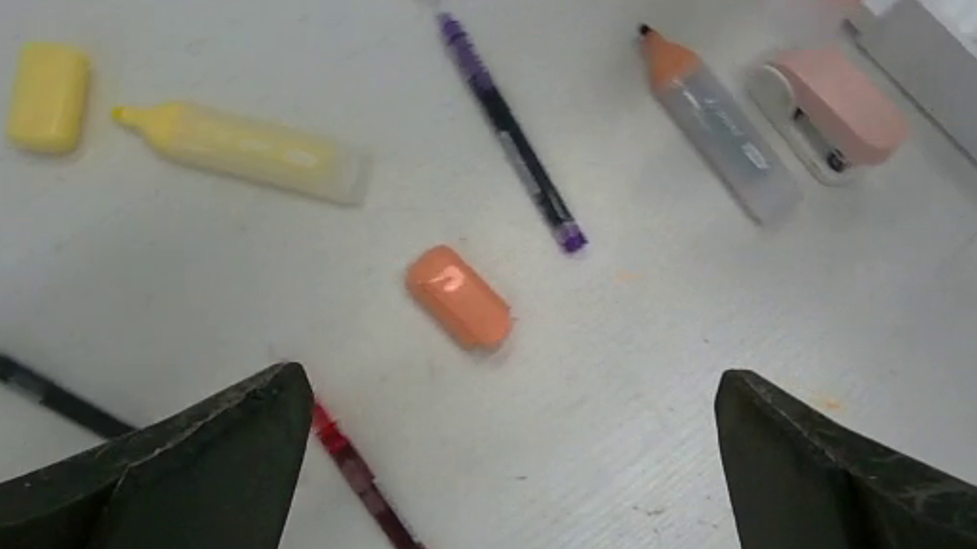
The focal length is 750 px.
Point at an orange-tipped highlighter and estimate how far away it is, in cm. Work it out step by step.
Position in the image: (705, 111)
Edge pixels: (640, 27), (785, 214)
Size in the image = sqrt((785 - 640)^2 + (214 - 27)^2) = 237 px
Actual size ≈ 10.3 cm
Depth = focal length * actual size / size in the image = 750 * 10.3 / 237 = 32.6 cm
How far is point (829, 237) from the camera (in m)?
0.33
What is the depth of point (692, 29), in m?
0.34
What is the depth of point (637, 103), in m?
0.33
